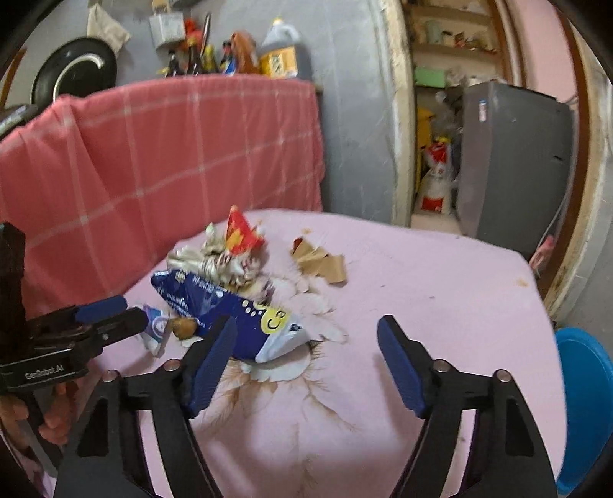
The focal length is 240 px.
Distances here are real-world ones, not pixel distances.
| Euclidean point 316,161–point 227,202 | 315 mm |
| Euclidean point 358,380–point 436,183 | 1528 mm |
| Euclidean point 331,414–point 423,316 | 102 mm |
